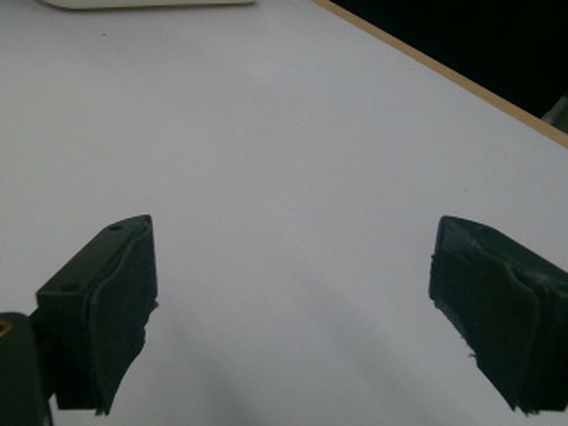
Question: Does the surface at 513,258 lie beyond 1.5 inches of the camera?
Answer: Yes

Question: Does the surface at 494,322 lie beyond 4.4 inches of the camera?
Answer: No

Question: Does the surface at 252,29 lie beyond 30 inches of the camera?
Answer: No

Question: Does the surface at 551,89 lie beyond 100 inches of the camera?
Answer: No

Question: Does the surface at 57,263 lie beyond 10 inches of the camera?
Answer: No

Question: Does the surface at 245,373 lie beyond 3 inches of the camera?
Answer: Yes

